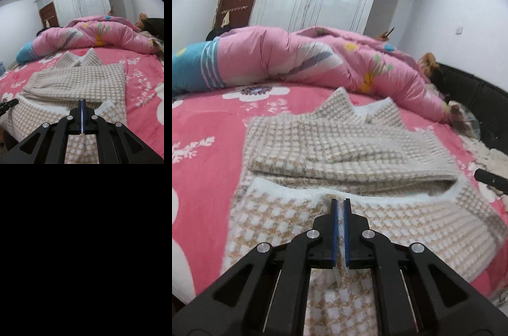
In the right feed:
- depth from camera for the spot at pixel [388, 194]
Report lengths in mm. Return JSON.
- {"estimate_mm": 218}
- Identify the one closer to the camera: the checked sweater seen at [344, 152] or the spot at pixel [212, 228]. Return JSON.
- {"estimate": "spot at pixel [212, 228]"}
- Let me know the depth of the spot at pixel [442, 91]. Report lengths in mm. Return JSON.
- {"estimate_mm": 878}
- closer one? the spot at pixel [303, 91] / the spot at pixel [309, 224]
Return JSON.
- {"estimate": "spot at pixel [309, 224]"}
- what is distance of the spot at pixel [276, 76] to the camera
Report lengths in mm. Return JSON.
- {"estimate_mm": 571}
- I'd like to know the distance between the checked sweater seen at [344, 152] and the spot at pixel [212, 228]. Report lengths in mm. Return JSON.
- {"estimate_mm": 208}
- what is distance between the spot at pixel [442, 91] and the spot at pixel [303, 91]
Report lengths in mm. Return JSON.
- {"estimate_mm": 983}
